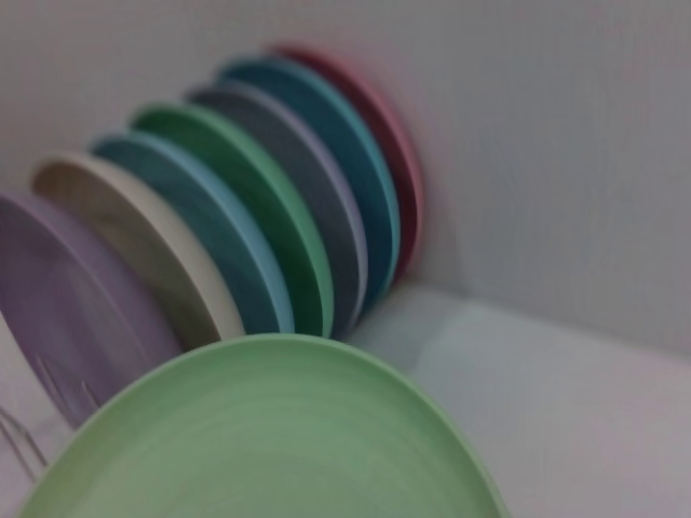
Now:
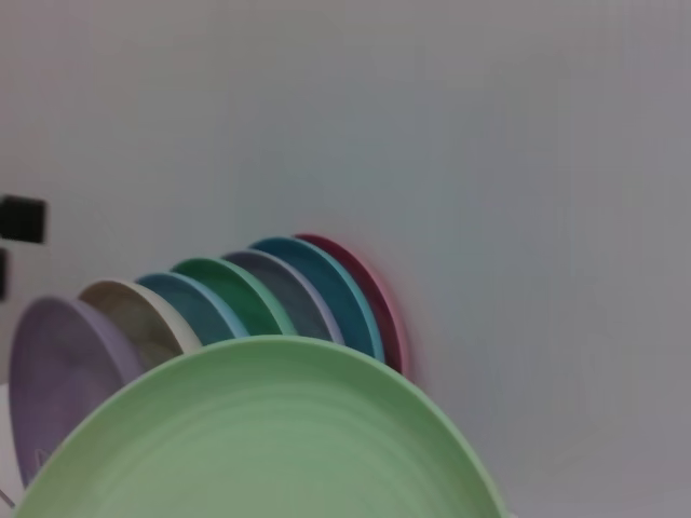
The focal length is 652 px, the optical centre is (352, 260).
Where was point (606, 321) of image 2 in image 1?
[651, 85]
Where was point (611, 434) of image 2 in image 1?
[660, 214]
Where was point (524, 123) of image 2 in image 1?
out of view
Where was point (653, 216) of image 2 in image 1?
out of view
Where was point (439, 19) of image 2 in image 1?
out of view
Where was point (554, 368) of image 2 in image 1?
[589, 151]
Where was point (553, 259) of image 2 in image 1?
[581, 17]
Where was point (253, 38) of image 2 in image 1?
out of view
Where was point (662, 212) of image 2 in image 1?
out of view
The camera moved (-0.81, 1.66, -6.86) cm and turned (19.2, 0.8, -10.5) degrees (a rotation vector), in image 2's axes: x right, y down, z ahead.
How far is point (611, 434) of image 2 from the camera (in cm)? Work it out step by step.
Match in image 1: (660, 214)
Lens distortion: small
Corrected for the turn = (660, 214) rotated by (-19.2, -0.8, 10.5) degrees = (646, 495)
Disparity in y = 495 - 434 = 61 px
Pixels from centre = 495 - 260 = 235 px
Depth = (focal length * move down - pixels from centre * move ahead) / disparity = (652 * 1.66 - 235 * (-6.86)) / 61 = (1082.32 - (-1612.1)) / 61 = 2694.42 / 61 = 44.2 cm
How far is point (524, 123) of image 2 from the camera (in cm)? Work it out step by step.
Match in image 1: out of view, so can't triangulate
Depth ≈ 42.1 cm
